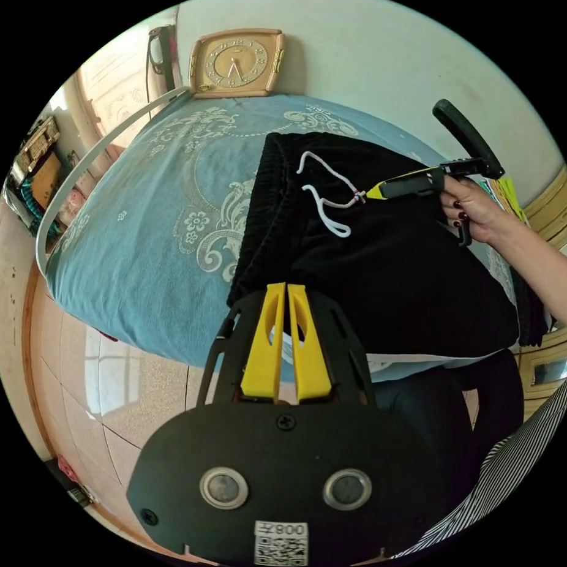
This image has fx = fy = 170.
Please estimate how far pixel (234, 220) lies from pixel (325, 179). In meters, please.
0.25 metres
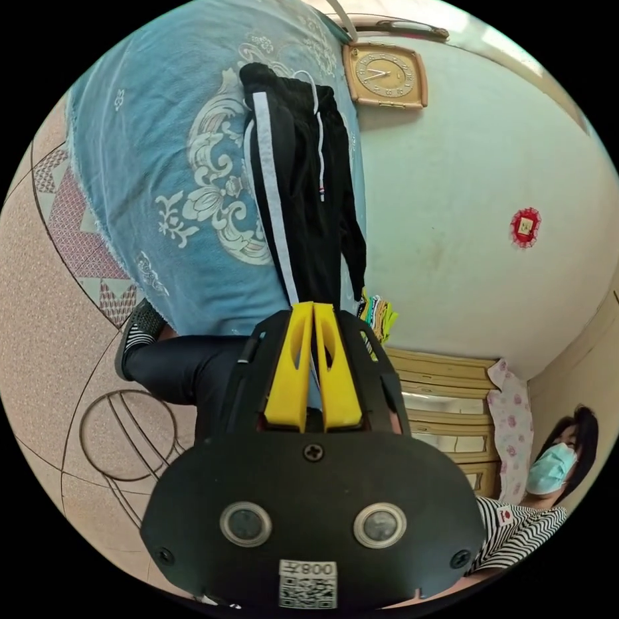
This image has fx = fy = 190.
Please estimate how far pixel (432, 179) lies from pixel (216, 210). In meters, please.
1.53 metres
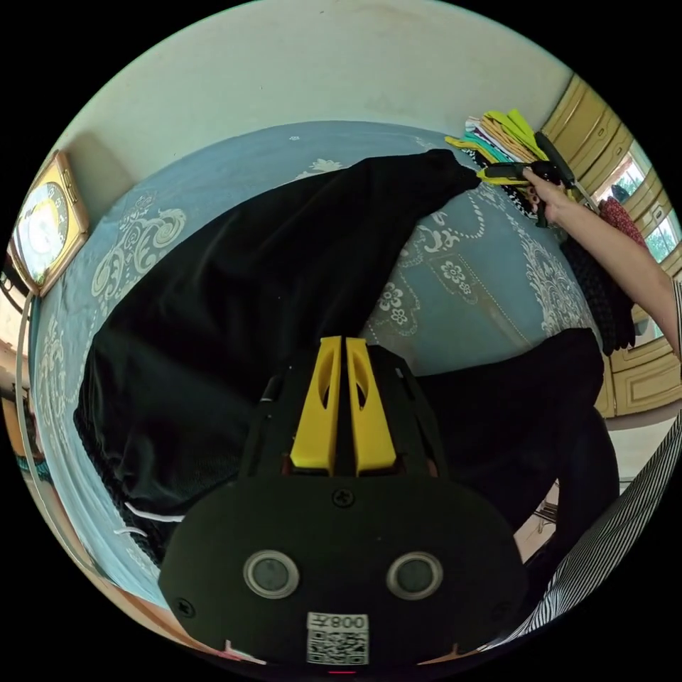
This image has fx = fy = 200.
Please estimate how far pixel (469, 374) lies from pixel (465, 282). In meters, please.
0.19 metres
